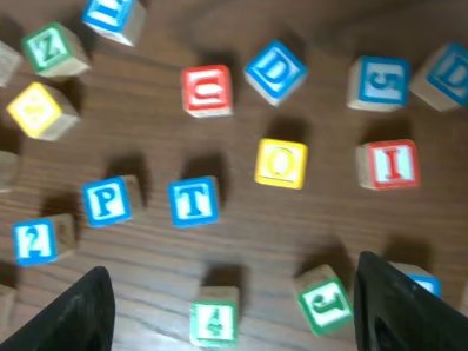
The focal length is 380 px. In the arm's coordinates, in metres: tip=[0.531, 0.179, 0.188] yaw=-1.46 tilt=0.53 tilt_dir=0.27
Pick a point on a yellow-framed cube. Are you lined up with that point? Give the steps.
Yellow-framed cube: pixel (280, 163)
Going straight down, the gripper lands at: (248, 223)
Gap right in the image ≈ 0.022 m
Gap up in the image ≈ 0.043 m
Image right, in the arm's axes = (cos(yaw), sin(yaw)) = (cos(-1.46), sin(-1.46)) = (0.111, -0.994)
Image up, in the arm's axes = (-sin(yaw), cos(yaw)) = (0.994, 0.111)
Move = gap right × image right + gap up × image up = 0.022 × (0.111, -0.994) + 0.043 × (0.994, 0.111) = (0.045, -0.017) m
New position = tip + move = (0.531, 0.179) + (0.045, -0.017) = (0.576, 0.162) m
Length of the move = √(0.045² + (-0.017)²) = 0.048 m
Lined up (within 0.02 m)? 0.048 ≥ 0.02, so no
